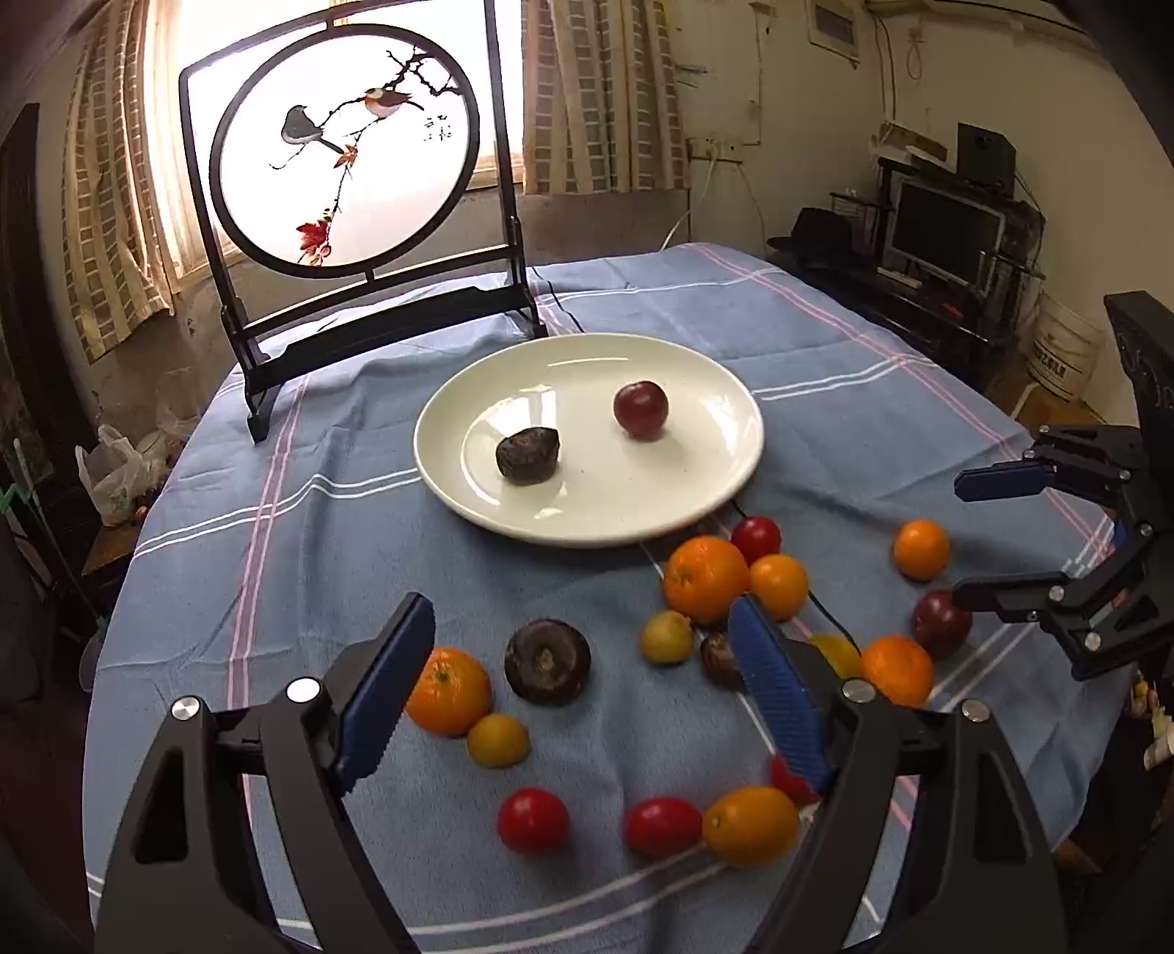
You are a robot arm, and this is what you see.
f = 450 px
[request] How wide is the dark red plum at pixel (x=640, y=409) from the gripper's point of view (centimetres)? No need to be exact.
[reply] Around 4 cm
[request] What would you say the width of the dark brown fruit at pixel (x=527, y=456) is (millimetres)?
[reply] Around 42 mm
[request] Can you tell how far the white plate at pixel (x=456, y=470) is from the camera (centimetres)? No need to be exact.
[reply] Around 31 cm
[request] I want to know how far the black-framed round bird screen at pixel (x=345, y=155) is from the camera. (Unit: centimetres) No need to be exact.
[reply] Around 32 cm
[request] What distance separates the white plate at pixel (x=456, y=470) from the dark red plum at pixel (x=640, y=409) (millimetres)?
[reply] Around 138 mm
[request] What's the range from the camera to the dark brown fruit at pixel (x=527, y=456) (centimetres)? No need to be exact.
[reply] Around 29 cm
